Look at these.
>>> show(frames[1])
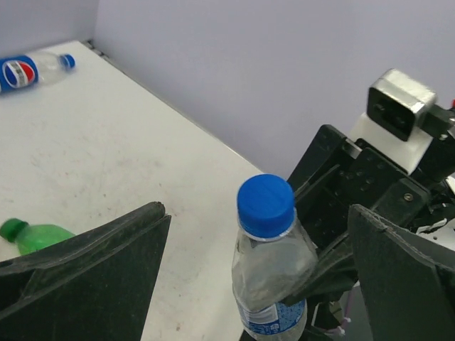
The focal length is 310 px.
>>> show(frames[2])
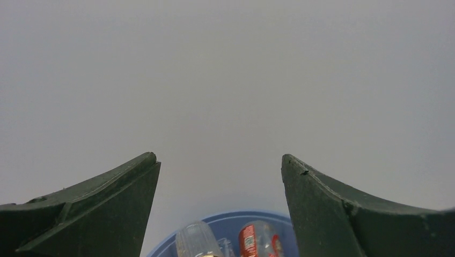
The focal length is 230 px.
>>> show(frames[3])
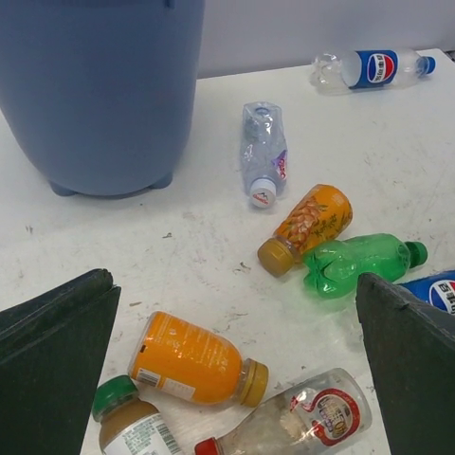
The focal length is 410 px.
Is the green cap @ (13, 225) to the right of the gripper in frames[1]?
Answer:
no
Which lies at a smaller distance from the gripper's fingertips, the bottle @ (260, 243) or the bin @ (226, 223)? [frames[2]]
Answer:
the bottle
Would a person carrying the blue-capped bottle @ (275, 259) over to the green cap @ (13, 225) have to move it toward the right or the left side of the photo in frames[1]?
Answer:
left
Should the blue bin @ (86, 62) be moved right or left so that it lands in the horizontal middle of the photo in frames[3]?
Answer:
right
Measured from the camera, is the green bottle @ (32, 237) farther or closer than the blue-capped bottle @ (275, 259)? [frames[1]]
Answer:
farther
